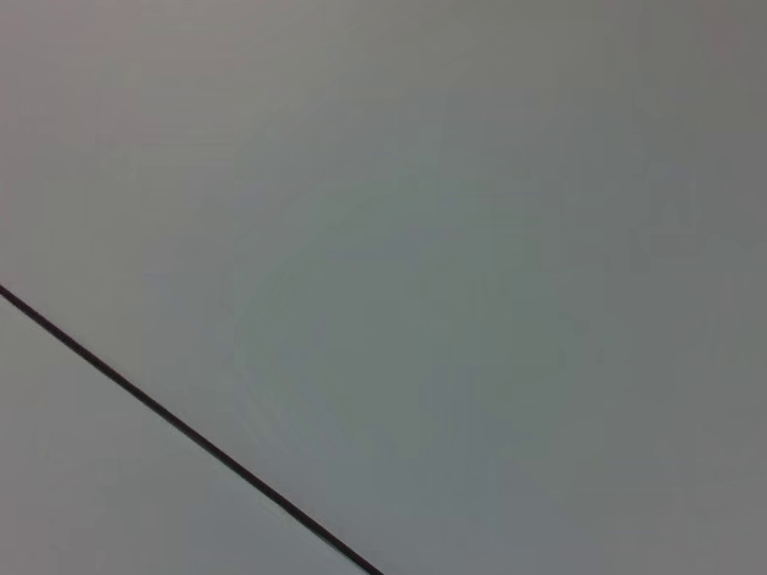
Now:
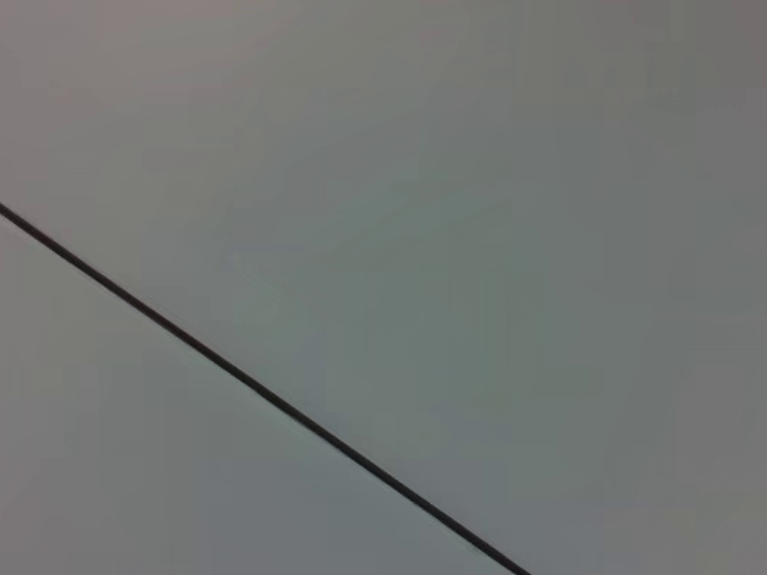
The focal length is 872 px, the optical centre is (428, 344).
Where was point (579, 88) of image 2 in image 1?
[611, 212]
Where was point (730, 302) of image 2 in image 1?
[765, 429]
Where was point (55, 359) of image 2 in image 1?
[89, 473]
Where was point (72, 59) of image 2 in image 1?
[120, 179]
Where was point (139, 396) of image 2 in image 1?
[169, 513]
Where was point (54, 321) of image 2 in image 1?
[89, 435]
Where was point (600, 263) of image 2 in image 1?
[633, 386]
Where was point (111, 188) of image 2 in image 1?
[152, 304]
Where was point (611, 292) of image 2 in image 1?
[644, 416]
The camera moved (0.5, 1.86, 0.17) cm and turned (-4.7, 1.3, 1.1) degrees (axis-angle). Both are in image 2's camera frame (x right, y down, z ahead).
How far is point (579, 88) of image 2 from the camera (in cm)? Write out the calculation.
Same point in image 1: (611, 212)
Lens distortion: small
Corrected for the turn = (611, 212) rotated by (4.7, -1.3, -1.1) degrees = (590, 135)
Parallax in y = 135 − 88 = 47 px
Pixels from centre = 135 − 344 = -209 px
Depth = (focal length × move down − pixels from centre × move ahead) / parallax = (872 × 1.86 − (-209) × 0.17) / 47 = (1621.92 − (-35.53)) / 47 = 1657.45 / 47 = 35.3 cm
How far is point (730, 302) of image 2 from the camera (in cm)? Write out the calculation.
Same point in image 1: (765, 429)
Lens distortion: small
Corrected for the turn = (765, 429) rotated by (4.7, -1.3, -1.1) degrees = (742, 351)
Parallax in y = 351 − 302 = 49 px
Pixels from centre = 351 − 344 = 7 px
Depth = (focal length × move down − pixels from centre × move ahead) / parallax = (872 × 1.86 − 7 × 0.17) / 49 = (1621.92 − 1.19) / 49 = 1620.73 / 49 = 33.1 cm
